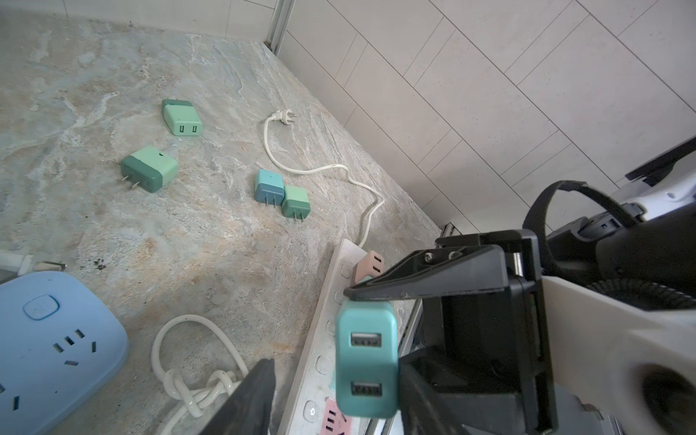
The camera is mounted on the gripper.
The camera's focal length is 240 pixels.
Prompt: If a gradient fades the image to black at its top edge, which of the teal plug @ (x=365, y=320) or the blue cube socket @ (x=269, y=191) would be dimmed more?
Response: The blue cube socket.

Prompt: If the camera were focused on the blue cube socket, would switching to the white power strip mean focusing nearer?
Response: Yes.

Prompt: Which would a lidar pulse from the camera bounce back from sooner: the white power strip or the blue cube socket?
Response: The white power strip.

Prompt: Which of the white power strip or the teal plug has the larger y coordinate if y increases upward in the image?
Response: The teal plug.

